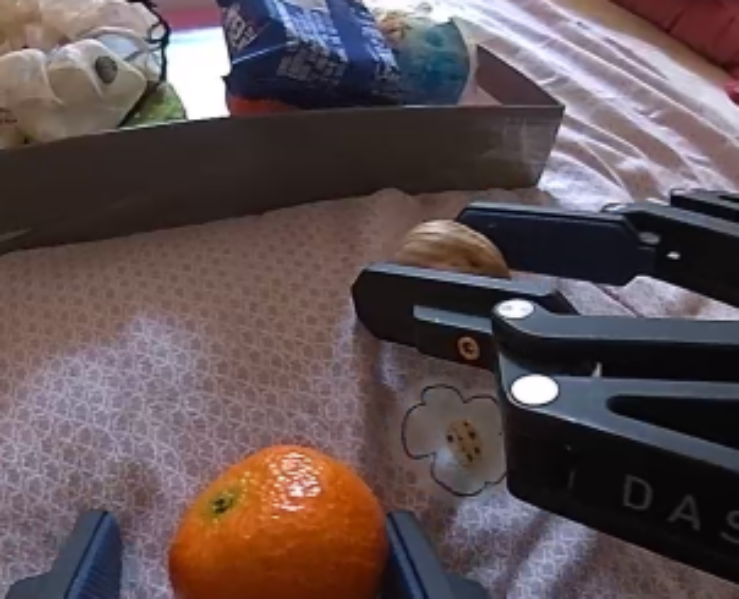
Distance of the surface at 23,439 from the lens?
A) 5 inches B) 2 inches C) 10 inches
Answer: A)
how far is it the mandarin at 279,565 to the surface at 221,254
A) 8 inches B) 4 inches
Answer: B)
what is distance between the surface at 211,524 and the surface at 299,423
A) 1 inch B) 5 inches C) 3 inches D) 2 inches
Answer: D)
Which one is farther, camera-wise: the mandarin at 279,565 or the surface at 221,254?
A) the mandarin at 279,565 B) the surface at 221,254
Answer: B)
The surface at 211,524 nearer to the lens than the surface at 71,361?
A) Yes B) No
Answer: A)
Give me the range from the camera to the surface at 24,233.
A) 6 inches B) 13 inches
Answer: A)
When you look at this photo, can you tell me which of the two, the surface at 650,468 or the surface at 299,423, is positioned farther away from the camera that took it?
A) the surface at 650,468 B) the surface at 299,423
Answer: B)
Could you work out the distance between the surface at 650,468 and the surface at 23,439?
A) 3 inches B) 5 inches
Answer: B)
